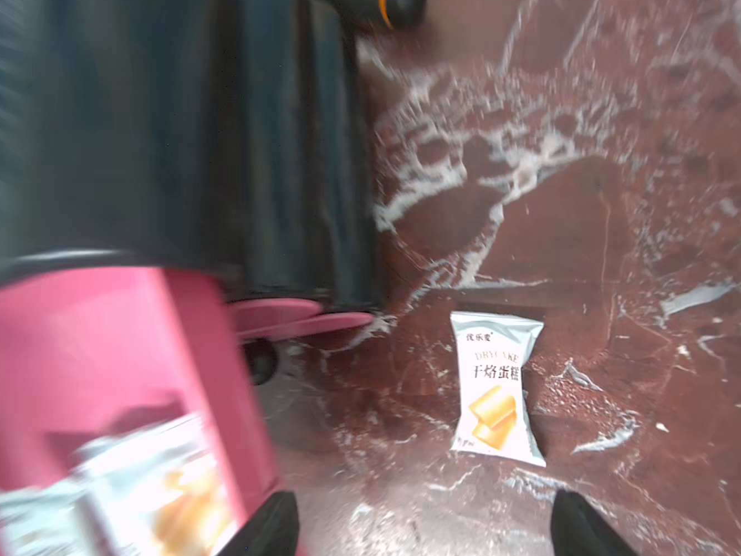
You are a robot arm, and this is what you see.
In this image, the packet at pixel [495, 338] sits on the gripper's right.
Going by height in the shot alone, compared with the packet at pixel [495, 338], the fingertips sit lower.
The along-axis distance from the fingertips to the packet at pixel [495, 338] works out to 0.120 meters.
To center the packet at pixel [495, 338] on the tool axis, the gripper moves 0.041 meters right and 0.028 meters down.
